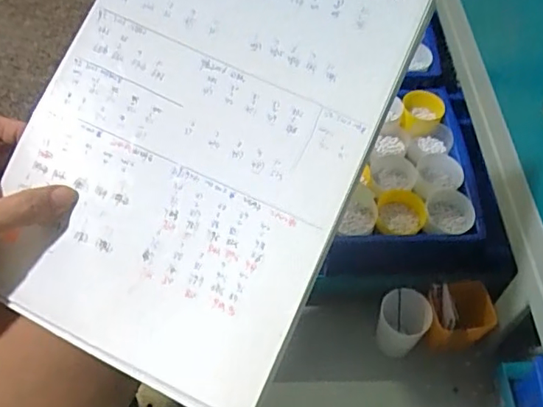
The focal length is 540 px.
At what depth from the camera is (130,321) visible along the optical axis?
331 millimetres

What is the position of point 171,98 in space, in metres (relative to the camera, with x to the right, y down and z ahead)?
(-0.064, -0.068, 0.343)

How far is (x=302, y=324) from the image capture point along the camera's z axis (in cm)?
78.6

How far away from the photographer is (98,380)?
0.38 metres

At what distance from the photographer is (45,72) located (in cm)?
180.0

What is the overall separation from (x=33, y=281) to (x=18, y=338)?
48 millimetres

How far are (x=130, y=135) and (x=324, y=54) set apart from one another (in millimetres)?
133

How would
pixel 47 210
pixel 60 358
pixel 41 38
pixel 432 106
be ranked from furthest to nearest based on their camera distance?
pixel 41 38 → pixel 432 106 → pixel 60 358 → pixel 47 210

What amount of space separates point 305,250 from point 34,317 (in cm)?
17.1

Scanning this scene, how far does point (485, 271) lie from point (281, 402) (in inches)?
12.48

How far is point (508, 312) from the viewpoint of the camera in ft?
2.13

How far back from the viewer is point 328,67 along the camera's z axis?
33.6 cm

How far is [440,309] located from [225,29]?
0.47 meters

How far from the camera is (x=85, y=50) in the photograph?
1.143 ft

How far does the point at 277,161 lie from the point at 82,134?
12.6cm

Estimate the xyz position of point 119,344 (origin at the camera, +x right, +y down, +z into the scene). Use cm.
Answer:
(-9.0, 8.3, 32.9)

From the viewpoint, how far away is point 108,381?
387 mm

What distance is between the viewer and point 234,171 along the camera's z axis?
13.29 inches

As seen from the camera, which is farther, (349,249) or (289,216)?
(349,249)

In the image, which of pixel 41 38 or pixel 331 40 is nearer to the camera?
pixel 331 40

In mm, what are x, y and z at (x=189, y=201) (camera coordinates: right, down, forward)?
(-51, -2, 337)

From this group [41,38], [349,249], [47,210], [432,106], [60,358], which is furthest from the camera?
[41,38]

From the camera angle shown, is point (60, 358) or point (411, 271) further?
point (411, 271)
